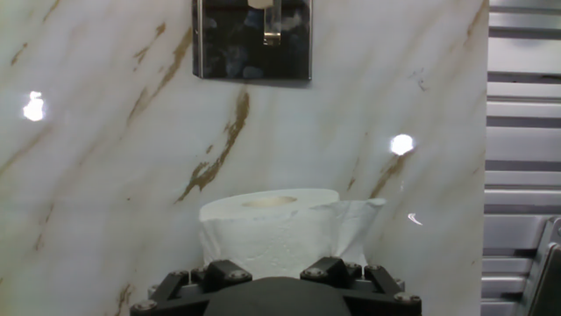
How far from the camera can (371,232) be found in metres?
0.354

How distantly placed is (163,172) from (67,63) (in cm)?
12.0

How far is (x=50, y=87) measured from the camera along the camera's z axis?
0.333 meters

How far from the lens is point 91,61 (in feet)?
1.099

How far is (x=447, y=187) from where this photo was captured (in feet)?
1.173

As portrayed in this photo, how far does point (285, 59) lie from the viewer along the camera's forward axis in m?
0.340

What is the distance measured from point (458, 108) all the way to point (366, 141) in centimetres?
8.7

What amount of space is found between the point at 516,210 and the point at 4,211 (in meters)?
0.449

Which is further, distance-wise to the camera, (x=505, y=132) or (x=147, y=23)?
(x=505, y=132)

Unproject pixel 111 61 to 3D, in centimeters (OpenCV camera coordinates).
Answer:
(-14.5, -7.8, 33.6)

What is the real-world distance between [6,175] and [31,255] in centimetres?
7.1

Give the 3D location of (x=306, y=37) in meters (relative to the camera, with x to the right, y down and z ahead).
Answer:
(0.020, -0.100, 0.340)

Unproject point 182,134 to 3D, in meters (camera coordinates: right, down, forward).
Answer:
(-0.087, -0.017, 0.341)

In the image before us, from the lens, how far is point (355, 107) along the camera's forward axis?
35.0 cm

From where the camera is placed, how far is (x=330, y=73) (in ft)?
1.141

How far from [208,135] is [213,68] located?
58mm

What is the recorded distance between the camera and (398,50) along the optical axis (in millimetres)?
350

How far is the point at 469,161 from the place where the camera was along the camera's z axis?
35.8 centimetres

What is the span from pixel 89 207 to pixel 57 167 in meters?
0.043
